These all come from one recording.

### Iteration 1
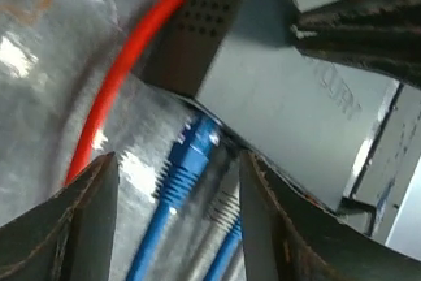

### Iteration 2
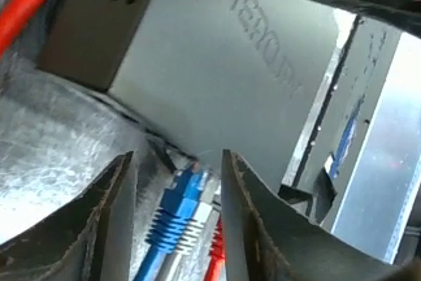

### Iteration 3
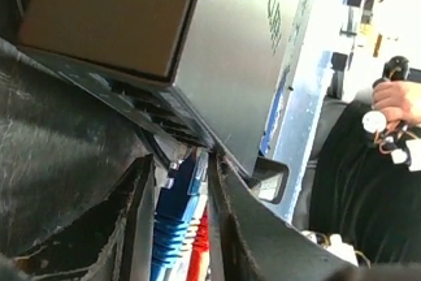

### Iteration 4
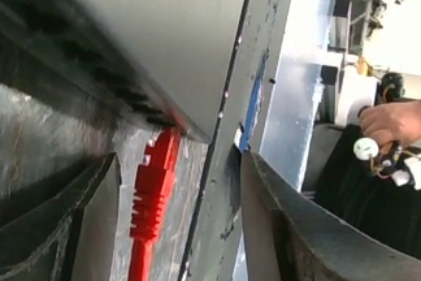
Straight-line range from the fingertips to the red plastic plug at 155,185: 0.4 inches.
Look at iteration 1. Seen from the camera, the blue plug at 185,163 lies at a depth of 7.3 inches.
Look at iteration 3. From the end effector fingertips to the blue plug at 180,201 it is 0.4 inches.
